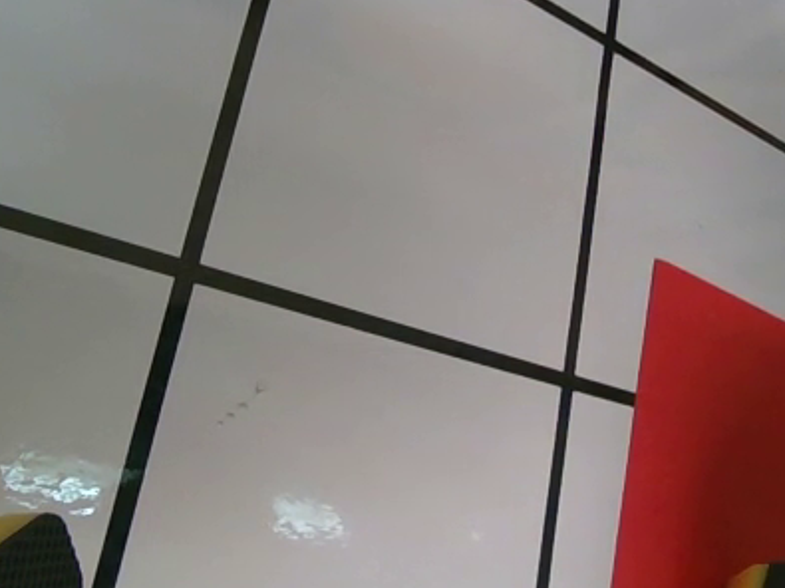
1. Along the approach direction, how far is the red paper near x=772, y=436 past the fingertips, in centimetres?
12.7
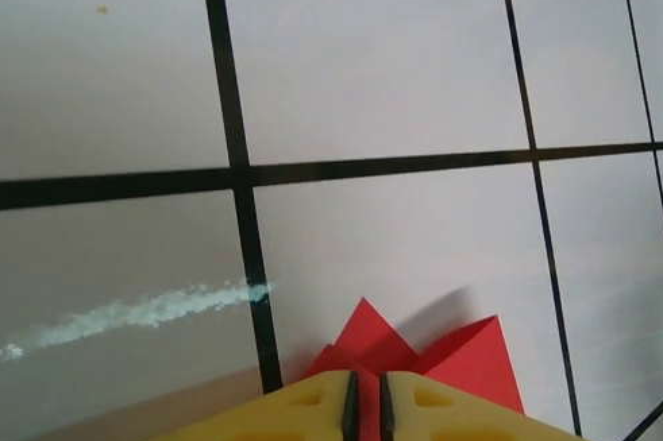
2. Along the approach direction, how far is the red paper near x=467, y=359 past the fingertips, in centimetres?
2.2
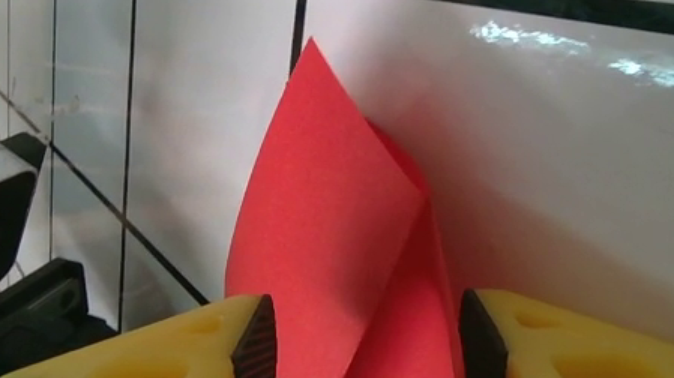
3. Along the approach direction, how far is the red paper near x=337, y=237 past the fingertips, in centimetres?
2.1
